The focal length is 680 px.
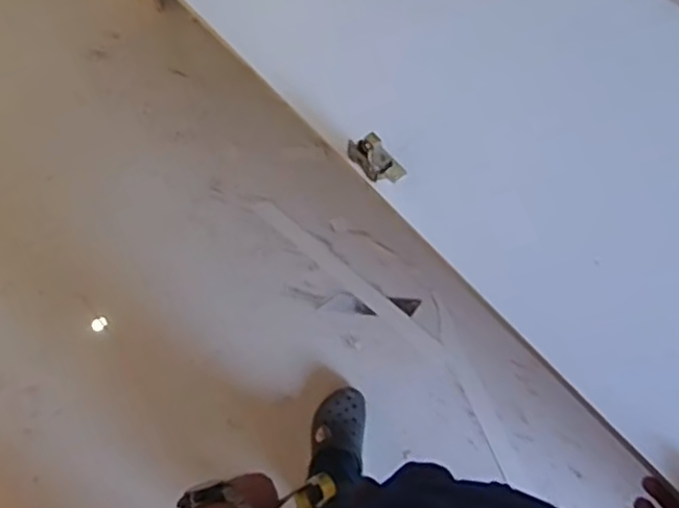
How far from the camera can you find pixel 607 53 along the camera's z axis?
96.8 cm

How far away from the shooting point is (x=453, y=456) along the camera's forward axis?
142.9 cm

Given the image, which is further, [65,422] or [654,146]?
[65,422]

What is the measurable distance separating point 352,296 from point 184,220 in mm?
431

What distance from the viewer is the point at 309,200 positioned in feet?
5.294

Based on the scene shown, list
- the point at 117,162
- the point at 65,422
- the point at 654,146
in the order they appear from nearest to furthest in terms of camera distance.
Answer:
the point at 654,146
the point at 65,422
the point at 117,162

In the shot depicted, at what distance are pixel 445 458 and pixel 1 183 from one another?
1.286m

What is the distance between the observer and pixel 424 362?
4.944 ft

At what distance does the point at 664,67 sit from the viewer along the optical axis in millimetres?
917

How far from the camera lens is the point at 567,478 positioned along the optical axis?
1.402 m

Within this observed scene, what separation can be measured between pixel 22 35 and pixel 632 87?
1749mm

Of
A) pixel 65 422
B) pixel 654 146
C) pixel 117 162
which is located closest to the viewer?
pixel 654 146

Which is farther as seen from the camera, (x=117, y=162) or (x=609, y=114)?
(x=117, y=162)

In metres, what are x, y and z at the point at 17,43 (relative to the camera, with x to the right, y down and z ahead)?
(-0.973, -0.636, 1.951)

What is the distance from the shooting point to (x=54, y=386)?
4.914 ft

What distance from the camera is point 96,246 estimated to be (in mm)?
1608

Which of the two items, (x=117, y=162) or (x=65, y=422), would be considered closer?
(x=65, y=422)

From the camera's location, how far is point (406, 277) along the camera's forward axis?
5.109 feet

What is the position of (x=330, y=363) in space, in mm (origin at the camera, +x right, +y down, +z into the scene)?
(-22, 233, 1504)

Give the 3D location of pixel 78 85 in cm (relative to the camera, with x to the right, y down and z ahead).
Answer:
(-73.7, -47.8, 184.7)

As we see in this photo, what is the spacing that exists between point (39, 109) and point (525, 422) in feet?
4.866

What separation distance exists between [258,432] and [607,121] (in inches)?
36.18

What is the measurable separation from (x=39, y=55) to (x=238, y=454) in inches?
50.68
